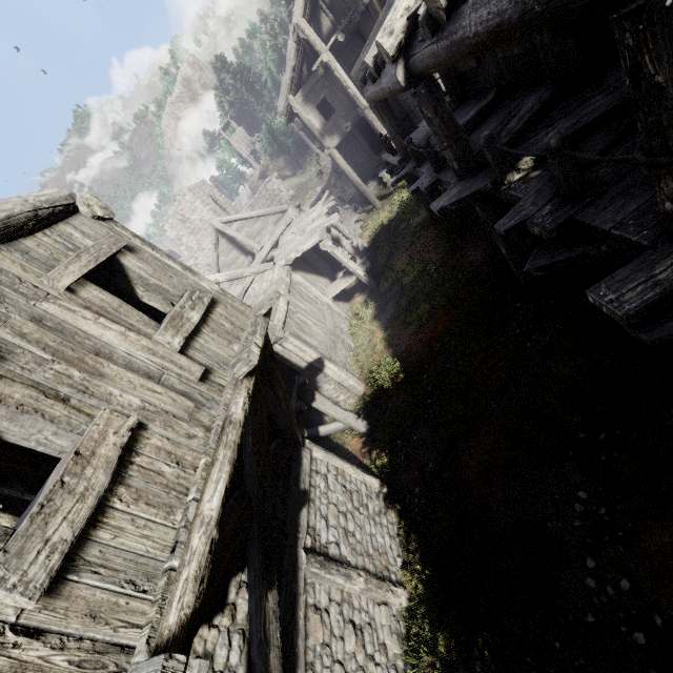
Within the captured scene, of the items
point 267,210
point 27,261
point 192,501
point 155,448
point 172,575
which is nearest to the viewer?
point 172,575

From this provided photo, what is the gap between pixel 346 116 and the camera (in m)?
18.8

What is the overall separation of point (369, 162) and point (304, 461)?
20.6 meters

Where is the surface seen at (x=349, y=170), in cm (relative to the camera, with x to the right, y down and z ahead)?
(79, -991, 2014)

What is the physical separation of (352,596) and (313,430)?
5203 mm

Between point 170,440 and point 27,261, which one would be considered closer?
point 170,440

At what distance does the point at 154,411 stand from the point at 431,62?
18.2 ft

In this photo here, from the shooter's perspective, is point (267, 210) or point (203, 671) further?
point (267, 210)

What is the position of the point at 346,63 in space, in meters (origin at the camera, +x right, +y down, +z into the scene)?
(0.52, -14.14, 17.44)

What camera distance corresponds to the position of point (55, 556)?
204cm

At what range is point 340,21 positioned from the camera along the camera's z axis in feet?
59.7

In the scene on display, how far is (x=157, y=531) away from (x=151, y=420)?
943mm

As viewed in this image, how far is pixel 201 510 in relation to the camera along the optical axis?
2.82m

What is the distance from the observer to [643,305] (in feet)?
8.86

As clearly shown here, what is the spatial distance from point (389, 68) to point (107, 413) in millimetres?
6910

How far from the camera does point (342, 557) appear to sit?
6359 millimetres

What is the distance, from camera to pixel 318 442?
558 inches

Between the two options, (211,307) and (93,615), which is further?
(211,307)

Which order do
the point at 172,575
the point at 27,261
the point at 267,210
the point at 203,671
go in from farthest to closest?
1. the point at 267,210
2. the point at 203,671
3. the point at 27,261
4. the point at 172,575

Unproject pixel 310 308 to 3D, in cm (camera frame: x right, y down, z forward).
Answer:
(-110, -119, 1442)

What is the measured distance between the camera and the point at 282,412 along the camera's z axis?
6.66 meters

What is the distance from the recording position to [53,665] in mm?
1820

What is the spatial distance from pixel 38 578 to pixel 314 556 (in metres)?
4.77
